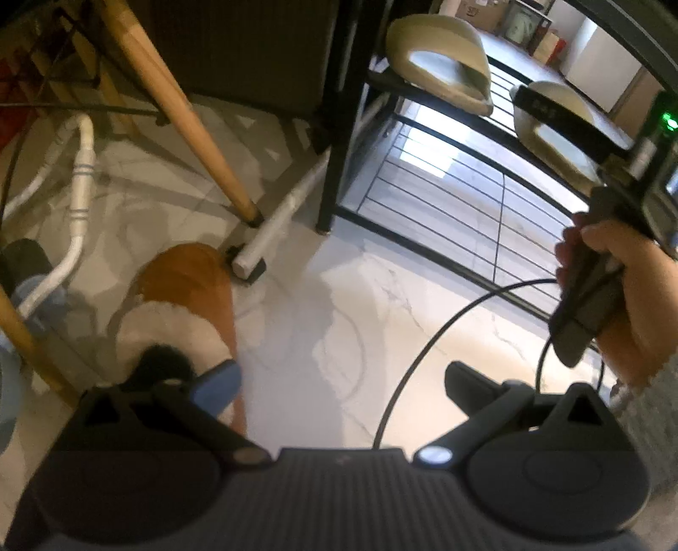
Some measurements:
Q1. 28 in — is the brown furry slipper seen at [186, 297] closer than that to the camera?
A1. yes

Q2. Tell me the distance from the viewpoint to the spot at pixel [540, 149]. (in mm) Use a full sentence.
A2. The distance from the camera to the spot at pixel [540, 149] is 225 mm.

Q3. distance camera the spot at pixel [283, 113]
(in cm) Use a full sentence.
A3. The spot at pixel [283, 113] has a depth from the camera of 52.6 cm.

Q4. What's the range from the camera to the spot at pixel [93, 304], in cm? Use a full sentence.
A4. Seen from the camera, the spot at pixel [93, 304] lies at a depth of 35.9 cm.

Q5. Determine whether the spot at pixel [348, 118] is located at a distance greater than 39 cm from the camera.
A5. no

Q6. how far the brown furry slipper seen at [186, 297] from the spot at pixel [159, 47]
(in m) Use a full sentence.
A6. distance from the brown furry slipper seen at [186, 297] to the spot at pixel [159, 47] is roughly 0.568 m

